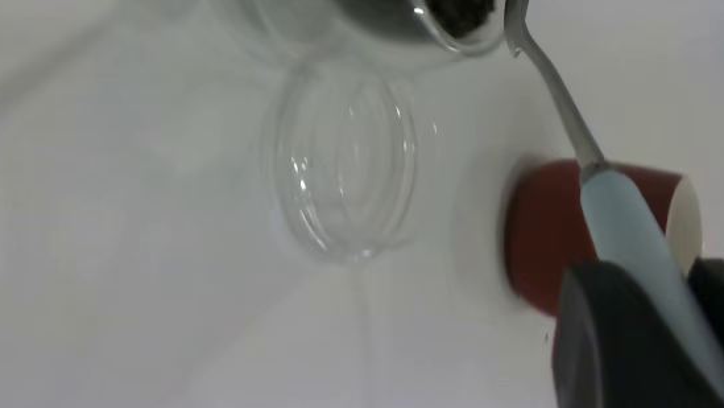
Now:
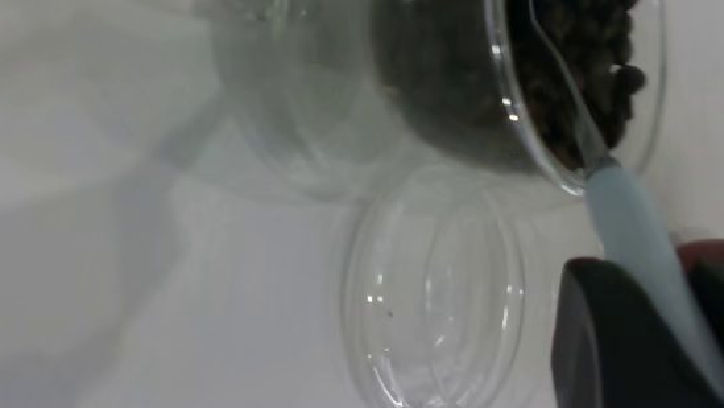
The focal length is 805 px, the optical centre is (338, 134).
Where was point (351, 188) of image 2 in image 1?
[290, 61]
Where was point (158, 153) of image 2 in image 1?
[151, 4]
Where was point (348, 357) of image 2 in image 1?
[282, 189]
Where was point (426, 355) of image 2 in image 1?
[341, 202]
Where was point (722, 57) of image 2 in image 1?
[598, 17]
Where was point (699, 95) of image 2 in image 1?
[577, 46]
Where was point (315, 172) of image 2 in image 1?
[264, 43]
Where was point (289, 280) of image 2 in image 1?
[241, 121]
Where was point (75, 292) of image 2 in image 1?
[90, 93]
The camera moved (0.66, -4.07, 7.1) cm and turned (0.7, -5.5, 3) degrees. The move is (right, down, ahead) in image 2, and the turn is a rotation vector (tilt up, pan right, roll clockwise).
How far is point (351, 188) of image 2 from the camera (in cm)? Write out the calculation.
Match in image 1: (290, 61)
Lens distortion: small
With the camera's turn undone = (290, 61) rotated by (-0.7, 5.5, -3) degrees = (364, 72)
Parallax in y = 72 - 188 = -116 px
Pixels from centre = 72 - 134 = -62 px
Depth = (focal length * move down - pixels from centre * move ahead) / parallax = (805 * (-4.07) - (-62) * 7.1) / (-116) = (-3276.35 - (-440.2)) / (-116) = -2836.15 / (-116) = 24.4 cm
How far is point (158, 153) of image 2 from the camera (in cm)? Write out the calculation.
Match in image 1: (151, 4)
Lens distortion: small
With the camera's turn undone = (151, 4) rotated by (-0.7, 5.5, -3) degrees = (225, 24)
Parallax in y = 24 - 153 = -129 px
Pixels from centre = 24 - 134 = -110 px
Depth = (focal length * move down - pixels from centre * move ahead) / parallax = (805 * (-4.07) - (-110) * 7.1) / (-129) = (-3276.35 - (-781)) / (-129) = -2495.35 / (-129) = 19.3 cm
